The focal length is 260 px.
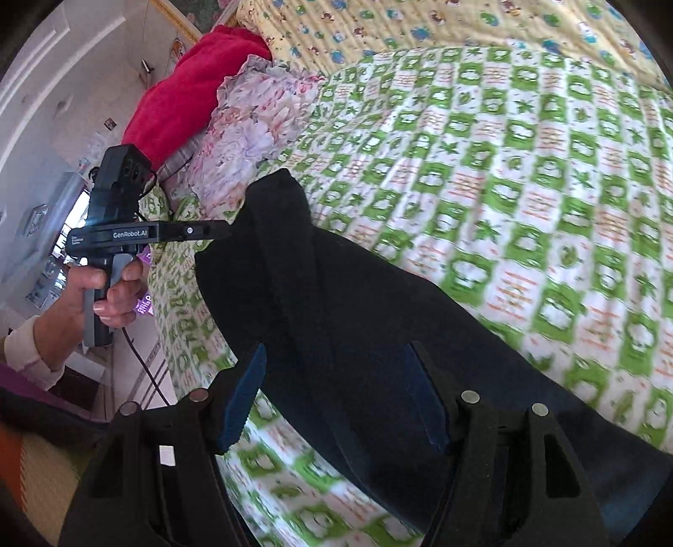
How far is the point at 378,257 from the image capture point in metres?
0.241

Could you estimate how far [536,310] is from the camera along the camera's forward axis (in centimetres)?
14.4

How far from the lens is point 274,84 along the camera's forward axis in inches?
18.19

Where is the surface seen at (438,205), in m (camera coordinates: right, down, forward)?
(0.103, -0.070, 0.233)

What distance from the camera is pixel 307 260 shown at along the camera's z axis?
0.268 metres

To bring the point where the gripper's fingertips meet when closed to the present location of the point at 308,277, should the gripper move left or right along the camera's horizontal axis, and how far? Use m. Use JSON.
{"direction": "left", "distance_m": 0.026}

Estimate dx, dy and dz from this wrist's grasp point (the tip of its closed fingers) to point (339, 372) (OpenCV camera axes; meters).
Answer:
(0.003, 0.038, 0.065)

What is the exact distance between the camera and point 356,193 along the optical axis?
12.07 inches

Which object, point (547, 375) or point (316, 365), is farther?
point (316, 365)

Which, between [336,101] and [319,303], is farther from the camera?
[336,101]

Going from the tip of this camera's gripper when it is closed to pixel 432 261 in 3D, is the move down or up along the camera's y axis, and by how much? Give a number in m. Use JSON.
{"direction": "up", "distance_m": 0.050}

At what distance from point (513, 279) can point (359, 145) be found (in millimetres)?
286

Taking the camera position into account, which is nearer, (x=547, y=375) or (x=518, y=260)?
(x=547, y=375)

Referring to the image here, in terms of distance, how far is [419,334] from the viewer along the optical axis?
0.179 m

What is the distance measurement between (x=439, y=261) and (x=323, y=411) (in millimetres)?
155

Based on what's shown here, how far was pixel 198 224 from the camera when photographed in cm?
21.5

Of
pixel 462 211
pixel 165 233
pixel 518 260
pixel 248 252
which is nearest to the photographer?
pixel 518 260

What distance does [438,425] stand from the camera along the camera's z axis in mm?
70

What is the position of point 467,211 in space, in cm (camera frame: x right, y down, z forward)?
(12.4, -6.1, 21.2)

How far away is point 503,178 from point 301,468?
0.325m

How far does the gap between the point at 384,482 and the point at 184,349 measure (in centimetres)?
33.1

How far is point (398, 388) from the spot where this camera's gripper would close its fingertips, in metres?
0.071

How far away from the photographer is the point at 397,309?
0.196m

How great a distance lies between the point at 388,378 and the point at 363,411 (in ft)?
0.101

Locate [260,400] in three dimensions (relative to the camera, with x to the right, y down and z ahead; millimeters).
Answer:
(-73, 122, 229)

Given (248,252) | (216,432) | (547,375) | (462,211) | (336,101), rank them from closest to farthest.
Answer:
(216,432), (547,375), (462,211), (248,252), (336,101)

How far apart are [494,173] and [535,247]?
94mm
